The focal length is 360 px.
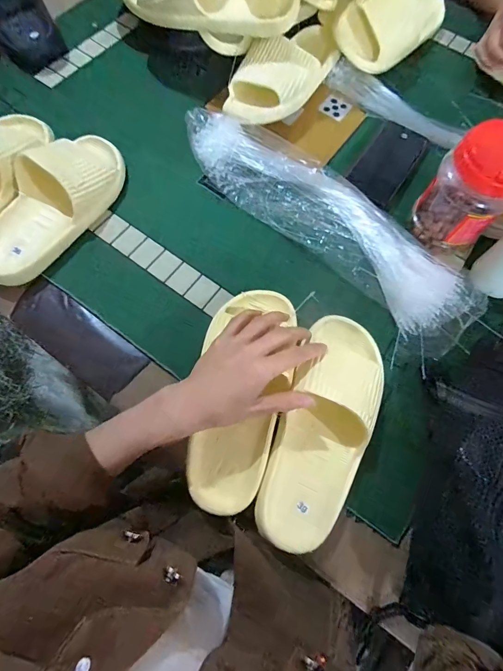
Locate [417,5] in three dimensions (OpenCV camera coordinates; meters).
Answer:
(0.265, -0.527, 0.570)

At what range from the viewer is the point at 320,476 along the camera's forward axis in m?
0.37

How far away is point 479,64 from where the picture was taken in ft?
1.92

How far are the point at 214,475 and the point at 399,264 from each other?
0.33 metres

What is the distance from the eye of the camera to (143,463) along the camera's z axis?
1.225 feet

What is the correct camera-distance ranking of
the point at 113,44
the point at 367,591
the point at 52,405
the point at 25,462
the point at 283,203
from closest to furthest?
the point at 25,462 < the point at 367,591 < the point at 283,203 < the point at 113,44 < the point at 52,405

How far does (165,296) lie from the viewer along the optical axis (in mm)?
452

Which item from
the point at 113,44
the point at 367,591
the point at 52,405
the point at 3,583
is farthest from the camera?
the point at 52,405

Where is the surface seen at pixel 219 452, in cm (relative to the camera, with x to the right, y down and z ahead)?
(-3.4, 12.4, 37.8)

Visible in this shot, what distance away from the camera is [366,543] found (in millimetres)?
374

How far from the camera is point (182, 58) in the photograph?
2.086 feet

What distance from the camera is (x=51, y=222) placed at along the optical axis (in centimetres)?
45.5

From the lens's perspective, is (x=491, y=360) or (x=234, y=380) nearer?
(x=234, y=380)

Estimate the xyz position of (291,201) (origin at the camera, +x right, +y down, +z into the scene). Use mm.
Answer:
(57, -188, 499)

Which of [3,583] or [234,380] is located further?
[234,380]

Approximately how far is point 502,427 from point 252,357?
0.30m

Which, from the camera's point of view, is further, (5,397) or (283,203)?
(5,397)

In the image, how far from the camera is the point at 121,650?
0.20 meters

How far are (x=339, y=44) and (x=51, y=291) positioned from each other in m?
0.59

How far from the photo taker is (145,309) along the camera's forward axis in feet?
1.47

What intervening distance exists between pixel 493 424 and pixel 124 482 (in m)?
0.41

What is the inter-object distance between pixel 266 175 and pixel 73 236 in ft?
0.89

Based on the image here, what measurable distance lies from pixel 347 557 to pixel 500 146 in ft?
1.50
